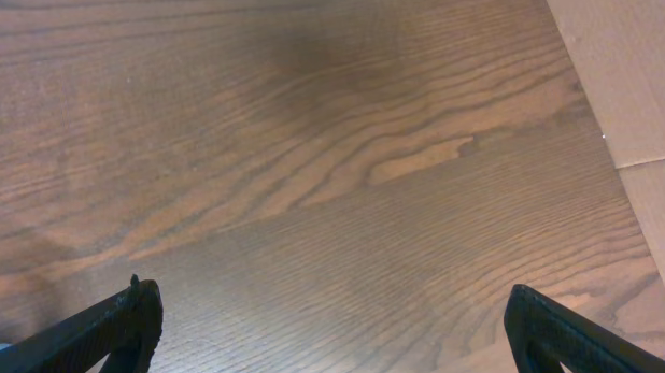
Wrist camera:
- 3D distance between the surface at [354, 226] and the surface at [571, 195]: 24.2 centimeters
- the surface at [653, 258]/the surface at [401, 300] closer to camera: The surface at [401, 300]
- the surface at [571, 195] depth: 37.1 centimeters
